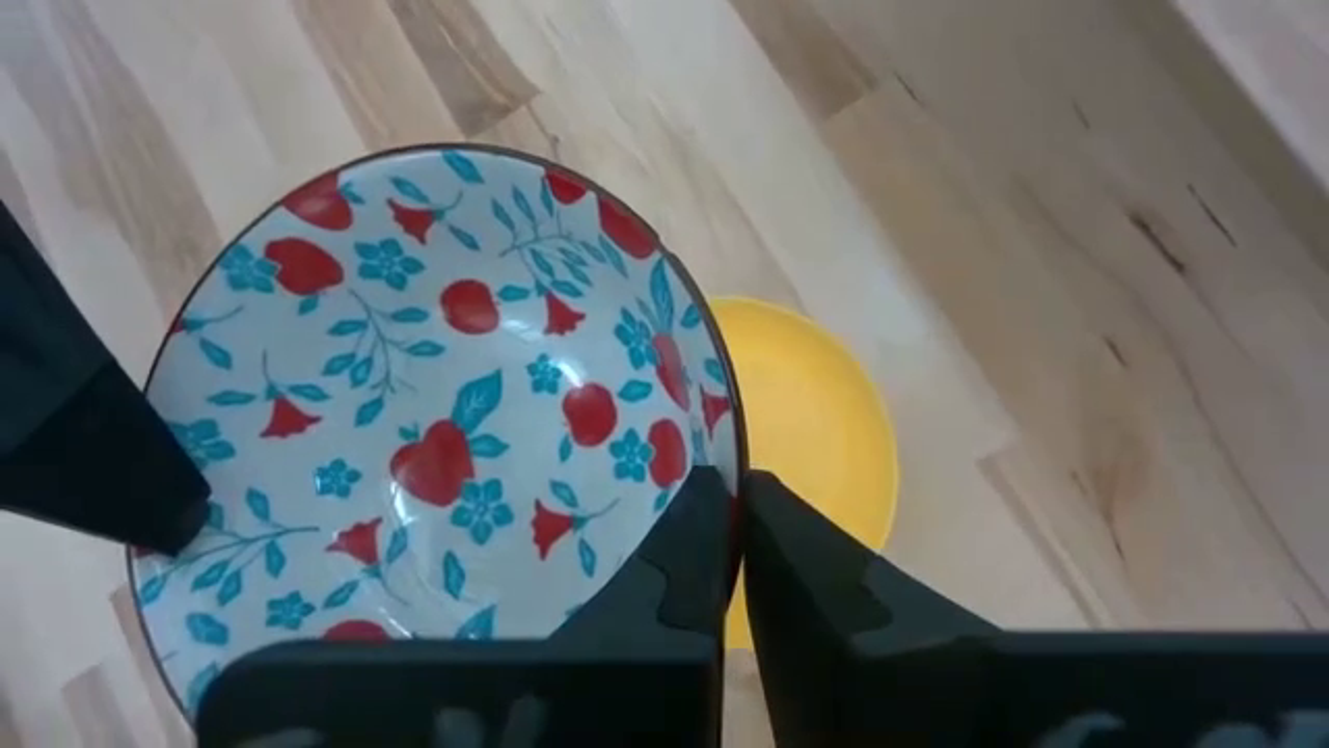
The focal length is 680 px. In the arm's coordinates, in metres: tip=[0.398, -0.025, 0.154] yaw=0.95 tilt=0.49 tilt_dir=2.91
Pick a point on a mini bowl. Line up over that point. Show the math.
Mini bowl: pixel (439, 439)
Where the gripper would land: (775, 462)
Offset right in the image ≈ -0.065 m
Offset up in the image ≈ 0.008 m
Image right, in the arm's axes = (cos(yaw), sin(yaw)) = (cos(0.95), sin(0.95)) = (0.582, 0.813)
Image up, in the arm's axes = (-sin(yaw), cos(yaw)) = (-0.813, 0.582)
Move = offset right × image right + offset up × image up = -0.065 × (0.582, 0.813) + 0.008 × (-0.813, 0.582) = (-0.044, -0.048) m
Goal = tip + move = (0.398, -0.025) + (-0.044, -0.048) = (0.354, -0.073) m
Distance to move = √((-0.044)² + (-0.048)²) = 0.065 m
Lined up already (within 0.02 m)? 0.065 ≥ 0.02, so no
